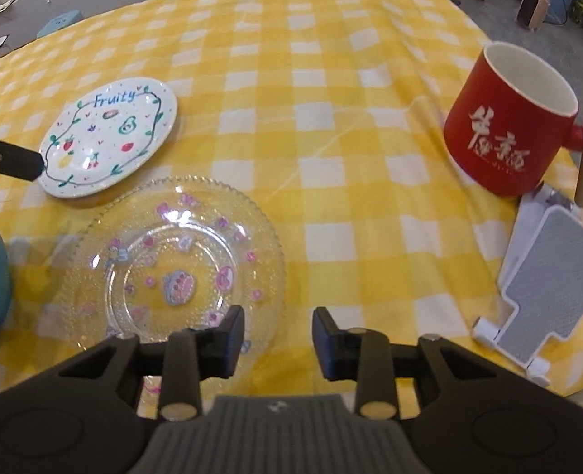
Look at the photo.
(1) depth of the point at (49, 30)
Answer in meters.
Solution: 0.977 meters
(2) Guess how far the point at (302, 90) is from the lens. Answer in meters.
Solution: 0.285 meters
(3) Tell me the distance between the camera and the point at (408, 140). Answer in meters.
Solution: 0.253 meters
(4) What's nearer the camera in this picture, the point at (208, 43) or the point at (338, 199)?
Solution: The point at (338, 199)
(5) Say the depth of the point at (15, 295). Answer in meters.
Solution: 0.201 meters
